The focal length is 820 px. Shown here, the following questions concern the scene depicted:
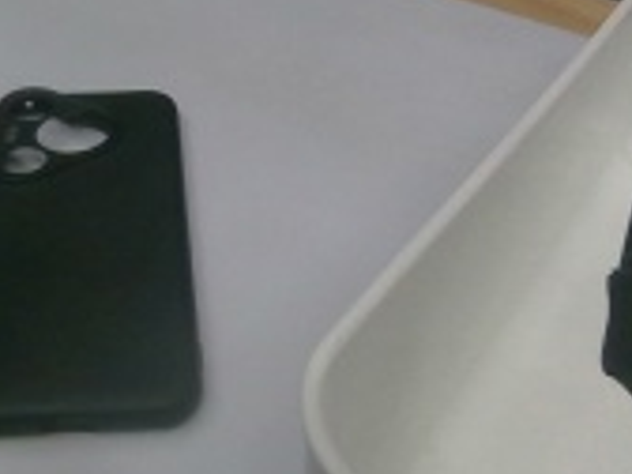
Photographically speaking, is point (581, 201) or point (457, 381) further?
point (581, 201)

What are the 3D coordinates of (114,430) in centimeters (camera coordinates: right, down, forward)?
(-5.7, 5.4, 22.6)

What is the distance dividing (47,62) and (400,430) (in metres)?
0.252

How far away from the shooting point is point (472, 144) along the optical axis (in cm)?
34.5

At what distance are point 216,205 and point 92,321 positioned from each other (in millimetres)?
77

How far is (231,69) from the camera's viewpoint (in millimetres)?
377

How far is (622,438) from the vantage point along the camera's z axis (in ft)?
0.792

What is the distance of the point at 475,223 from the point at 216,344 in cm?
10.6

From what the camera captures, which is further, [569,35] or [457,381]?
[569,35]

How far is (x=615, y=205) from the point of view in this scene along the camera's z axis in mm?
314

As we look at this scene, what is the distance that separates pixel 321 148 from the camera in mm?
335

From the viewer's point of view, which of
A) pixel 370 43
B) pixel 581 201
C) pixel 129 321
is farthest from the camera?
pixel 370 43

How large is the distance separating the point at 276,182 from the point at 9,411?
0.139 metres

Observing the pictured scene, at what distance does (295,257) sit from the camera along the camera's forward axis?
0.286m

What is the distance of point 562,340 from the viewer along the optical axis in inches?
10.50

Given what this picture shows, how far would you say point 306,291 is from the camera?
274 millimetres

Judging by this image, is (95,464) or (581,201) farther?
(581,201)

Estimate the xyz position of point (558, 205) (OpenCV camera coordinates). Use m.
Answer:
(0.074, -0.011, 0.271)

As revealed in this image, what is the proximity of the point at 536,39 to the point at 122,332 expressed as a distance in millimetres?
274

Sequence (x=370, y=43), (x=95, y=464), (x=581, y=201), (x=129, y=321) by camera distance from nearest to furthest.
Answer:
1. (x=95, y=464)
2. (x=129, y=321)
3. (x=581, y=201)
4. (x=370, y=43)

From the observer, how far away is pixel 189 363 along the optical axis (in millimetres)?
235

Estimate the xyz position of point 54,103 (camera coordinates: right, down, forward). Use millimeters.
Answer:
(-108, -55, 326)

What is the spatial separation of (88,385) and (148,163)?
10.3 centimetres
